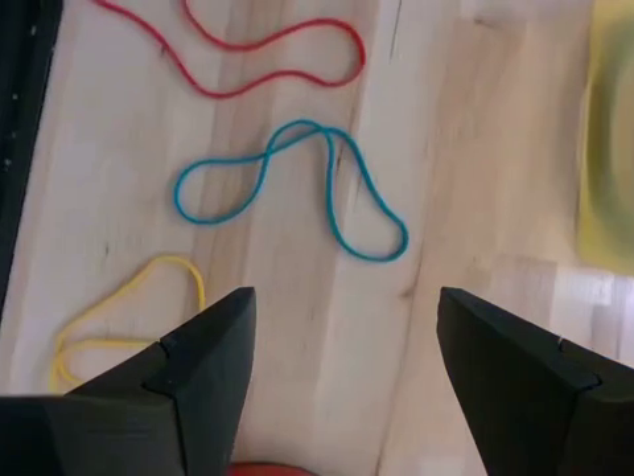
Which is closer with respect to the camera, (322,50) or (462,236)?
(322,50)

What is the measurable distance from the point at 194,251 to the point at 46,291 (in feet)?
0.203

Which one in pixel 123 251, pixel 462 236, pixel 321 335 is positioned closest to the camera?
pixel 123 251

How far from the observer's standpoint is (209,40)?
0.639ft

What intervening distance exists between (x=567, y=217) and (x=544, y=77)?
0.268 feet

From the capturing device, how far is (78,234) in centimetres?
18.0

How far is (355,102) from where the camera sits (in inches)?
8.43

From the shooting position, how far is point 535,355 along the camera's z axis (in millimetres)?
70

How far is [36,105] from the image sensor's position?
0.175m

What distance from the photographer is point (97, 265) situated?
18.2 cm

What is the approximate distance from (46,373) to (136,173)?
91 mm

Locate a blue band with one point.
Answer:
[262, 173]

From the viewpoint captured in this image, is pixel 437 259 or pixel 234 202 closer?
pixel 234 202

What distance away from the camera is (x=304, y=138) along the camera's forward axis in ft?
0.679

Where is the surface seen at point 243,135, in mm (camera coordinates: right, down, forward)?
(-34, -47, 199)

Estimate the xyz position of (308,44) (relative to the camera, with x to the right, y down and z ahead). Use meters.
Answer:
(-0.004, -0.094, 0.208)

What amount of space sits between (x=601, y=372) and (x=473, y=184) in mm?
180

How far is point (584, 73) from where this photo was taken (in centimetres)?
25.3
